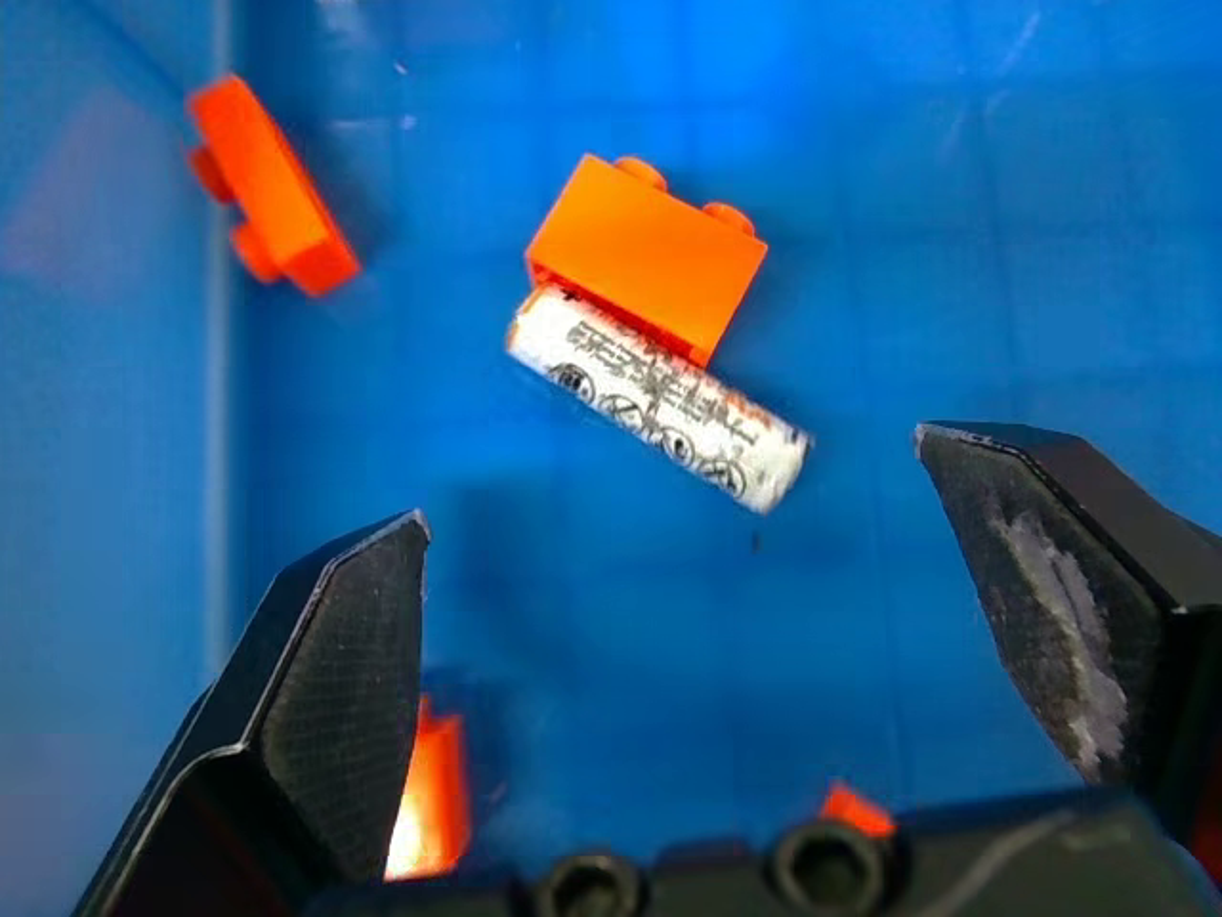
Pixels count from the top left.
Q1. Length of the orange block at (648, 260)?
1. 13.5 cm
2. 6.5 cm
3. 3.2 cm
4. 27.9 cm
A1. 3.

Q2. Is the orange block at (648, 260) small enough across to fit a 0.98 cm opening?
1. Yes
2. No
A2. 2.

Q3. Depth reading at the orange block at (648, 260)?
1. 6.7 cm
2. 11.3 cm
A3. 2.

